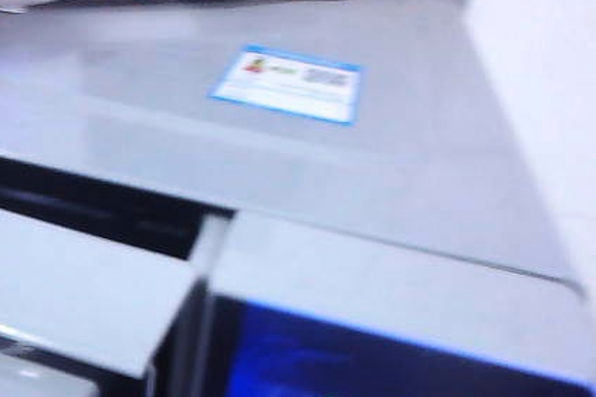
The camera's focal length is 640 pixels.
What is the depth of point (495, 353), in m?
0.116
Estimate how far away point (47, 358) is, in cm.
10.8
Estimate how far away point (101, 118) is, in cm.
17.6
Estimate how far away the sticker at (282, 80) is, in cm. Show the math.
Real size ~ 4.4 cm
Opposite edges: (229, 70), (358, 96)
Size in the image = sqrt((358 - 229)**2 + (96 - 70)**2) = 132 px
Distance = focal length * real size / size in the image = 640 * 4.4 / 132 = 21.3 cm
